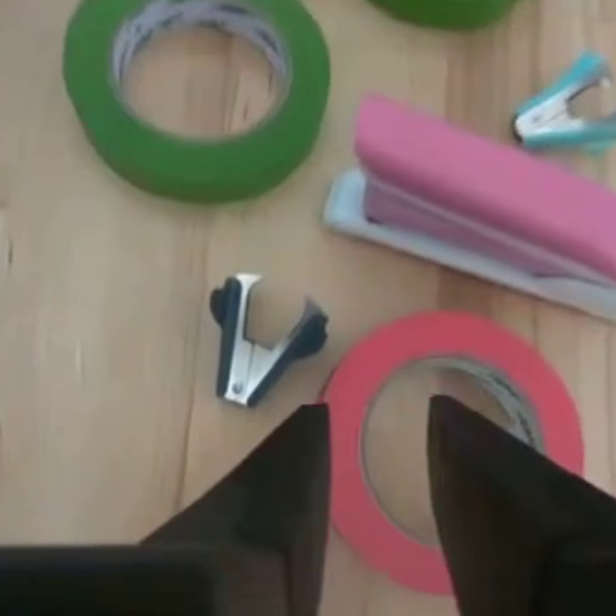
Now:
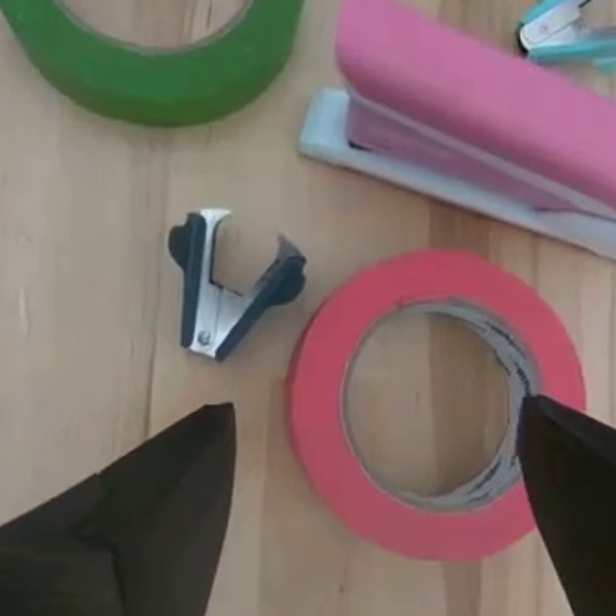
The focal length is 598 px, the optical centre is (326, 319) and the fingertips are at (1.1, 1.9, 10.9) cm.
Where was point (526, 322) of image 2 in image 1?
[528, 377]
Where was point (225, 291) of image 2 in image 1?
[256, 346]
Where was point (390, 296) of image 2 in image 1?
[404, 352]
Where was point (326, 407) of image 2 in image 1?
[345, 450]
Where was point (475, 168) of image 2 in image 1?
[479, 240]
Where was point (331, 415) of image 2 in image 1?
[351, 461]
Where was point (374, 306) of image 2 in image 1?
[389, 360]
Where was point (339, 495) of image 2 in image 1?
[357, 532]
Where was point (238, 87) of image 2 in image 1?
[269, 171]
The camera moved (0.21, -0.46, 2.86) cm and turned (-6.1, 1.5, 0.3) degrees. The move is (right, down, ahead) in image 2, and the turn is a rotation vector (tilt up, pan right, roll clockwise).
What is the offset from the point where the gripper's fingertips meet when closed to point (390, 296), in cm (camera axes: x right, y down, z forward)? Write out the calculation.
Match in image 1: (404, 352)
Lens distortion: small
With the camera's turn undone = (404, 352) rotated by (6.1, -1.5, -0.3) degrees = (388, 288)
Shift in y = 288 - 296 = -8 px, too small to triangulate
Depth ≈ 22.5 cm
Right of the camera = (x - centre x) · depth / focal length = (390 - 326) · 22.5 / 598 = 2.4 cm
Down from the camera = (y - centre y) · depth / focal length = (296 - 319) · 22.5 / 598 = -0.9 cm
Offset = (right, down, depth) - fingertips = (2.4, -0.9, 22.5) - (1.1, 1.9, 10.9) = (1.3, -2.8, 11.6) cm
Is that point where the fingertips would close? no
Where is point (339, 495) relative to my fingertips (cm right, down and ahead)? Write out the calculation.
Match in image 1: (357, 532)
Lens distortion: small
With the camera's turn undone = (357, 532) rotated by (6.1, -1.5, -0.3) degrees = (342, 462)
Shift in y = 462 - 495 = -33 px
Pixels from centre = 462 - 319 = 143 px
Depth = (focal length · move down - pixels from centre · move ahead) / shift = (598 · (-0.46) - 143 · 2.86) / (-33) = (-275.08 - 408.98) / (-33) = -684.06 / (-33) = 20.7 cm
Right of the camera = (x - centre x) · depth / focal length = (339 - 326) · 20.7 / 598 = 0.4 cm
Down from the camera = (y - centre y) · depth / focal length = (495 - 319) · 20.7 / 598 = 6.1 cm
Offset = (right, down, depth) - fingertips = (0.4, 6.1, 20.7) - (1.1, 1.9, 10.9) = (-0.7, 4.2, 9.8) cm
Is that point where the fingertips would close? no
